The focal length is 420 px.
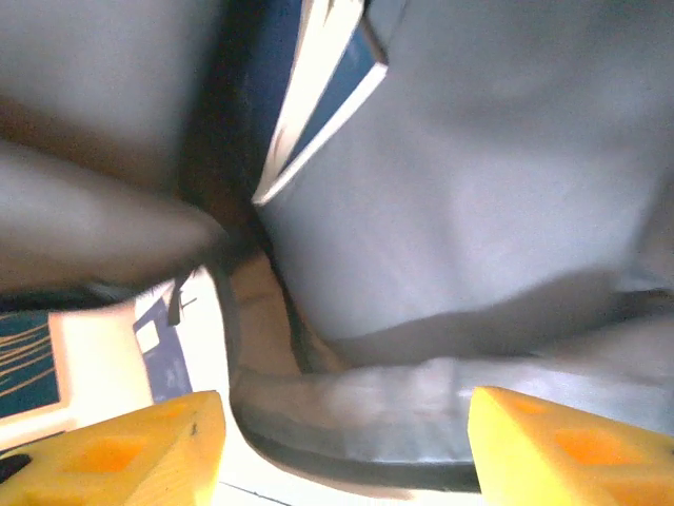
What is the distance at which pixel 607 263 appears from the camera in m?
0.14

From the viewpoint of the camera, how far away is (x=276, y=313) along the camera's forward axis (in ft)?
0.86

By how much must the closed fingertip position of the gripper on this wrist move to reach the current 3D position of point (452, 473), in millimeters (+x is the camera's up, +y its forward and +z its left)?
(-40, 49, -38)

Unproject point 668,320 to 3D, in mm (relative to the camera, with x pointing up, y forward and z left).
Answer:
(-19, 126, -102)

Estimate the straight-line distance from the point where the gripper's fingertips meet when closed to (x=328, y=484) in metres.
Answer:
0.09

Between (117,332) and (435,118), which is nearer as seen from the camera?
(435,118)

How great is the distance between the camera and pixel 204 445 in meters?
0.08

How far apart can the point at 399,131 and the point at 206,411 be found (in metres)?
0.15

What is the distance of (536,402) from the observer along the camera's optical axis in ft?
0.26

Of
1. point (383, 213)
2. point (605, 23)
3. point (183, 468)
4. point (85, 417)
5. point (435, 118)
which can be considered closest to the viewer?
point (183, 468)

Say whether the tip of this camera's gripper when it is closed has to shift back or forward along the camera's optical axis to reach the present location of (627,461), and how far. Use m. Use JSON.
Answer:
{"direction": "back", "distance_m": 0.030}

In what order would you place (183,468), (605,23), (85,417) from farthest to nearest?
(85,417) > (605,23) > (183,468)

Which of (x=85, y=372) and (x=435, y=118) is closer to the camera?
(x=435, y=118)

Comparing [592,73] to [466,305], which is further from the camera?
[466,305]

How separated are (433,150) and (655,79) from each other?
8.1cm

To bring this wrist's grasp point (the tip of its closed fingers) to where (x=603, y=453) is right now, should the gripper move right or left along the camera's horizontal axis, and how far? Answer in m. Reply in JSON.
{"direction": "right", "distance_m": 0.043}

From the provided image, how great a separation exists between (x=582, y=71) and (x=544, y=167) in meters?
0.03

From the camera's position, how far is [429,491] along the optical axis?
0.14 metres

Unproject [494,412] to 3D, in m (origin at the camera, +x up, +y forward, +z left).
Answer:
(-0.030, 0.079, -0.030)

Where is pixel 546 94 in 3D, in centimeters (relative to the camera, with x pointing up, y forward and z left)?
(5.8, 14.8, -7.5)

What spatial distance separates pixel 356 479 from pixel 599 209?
0.430 ft

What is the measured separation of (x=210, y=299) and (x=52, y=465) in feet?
1.22

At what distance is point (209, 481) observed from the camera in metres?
0.09

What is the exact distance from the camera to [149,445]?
0.07 metres

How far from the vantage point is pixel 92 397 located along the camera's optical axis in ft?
2.12

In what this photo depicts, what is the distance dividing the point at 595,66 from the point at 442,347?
12.5 cm

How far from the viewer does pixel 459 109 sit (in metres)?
0.17
